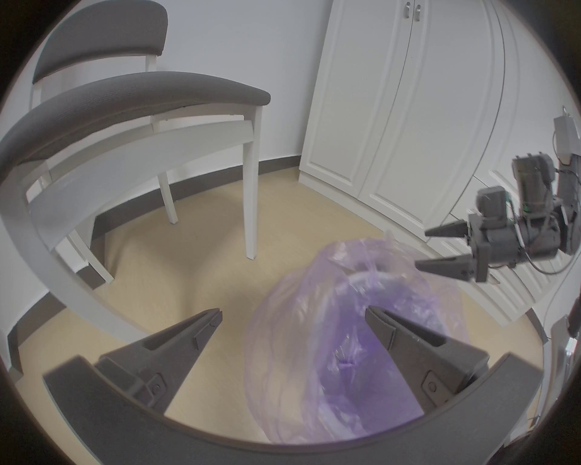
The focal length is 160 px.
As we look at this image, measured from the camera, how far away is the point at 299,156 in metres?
1.156

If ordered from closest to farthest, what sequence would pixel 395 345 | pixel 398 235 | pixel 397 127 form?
1. pixel 395 345
2. pixel 397 127
3. pixel 398 235

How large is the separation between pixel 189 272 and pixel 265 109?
33.96 inches

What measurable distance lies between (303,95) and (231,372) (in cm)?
133.6

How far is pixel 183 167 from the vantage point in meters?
0.595

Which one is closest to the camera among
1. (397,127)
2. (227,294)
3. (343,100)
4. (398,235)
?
(227,294)

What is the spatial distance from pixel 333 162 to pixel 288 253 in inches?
21.10

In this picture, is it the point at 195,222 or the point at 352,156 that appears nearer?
the point at 195,222

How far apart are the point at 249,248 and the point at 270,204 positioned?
338 mm

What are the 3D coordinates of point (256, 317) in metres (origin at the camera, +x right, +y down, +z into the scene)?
(-0.084, 0.211, 0.357)

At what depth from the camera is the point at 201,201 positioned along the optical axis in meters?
0.673

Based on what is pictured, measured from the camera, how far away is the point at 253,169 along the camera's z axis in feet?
0.993

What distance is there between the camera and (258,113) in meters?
0.232

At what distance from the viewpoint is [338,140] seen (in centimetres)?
67.8

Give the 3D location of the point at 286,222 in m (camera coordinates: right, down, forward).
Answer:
(-0.016, -0.044, 0.655)

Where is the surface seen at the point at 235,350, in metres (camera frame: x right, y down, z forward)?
(-0.124, 0.265, 0.289)

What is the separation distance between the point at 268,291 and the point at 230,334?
152mm

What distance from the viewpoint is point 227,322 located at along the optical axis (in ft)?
1.098

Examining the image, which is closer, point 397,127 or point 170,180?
point 397,127

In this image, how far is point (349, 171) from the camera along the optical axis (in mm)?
716

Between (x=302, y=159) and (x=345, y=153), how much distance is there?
10.81 inches

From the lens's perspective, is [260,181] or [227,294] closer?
[227,294]

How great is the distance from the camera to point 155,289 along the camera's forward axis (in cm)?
34.3
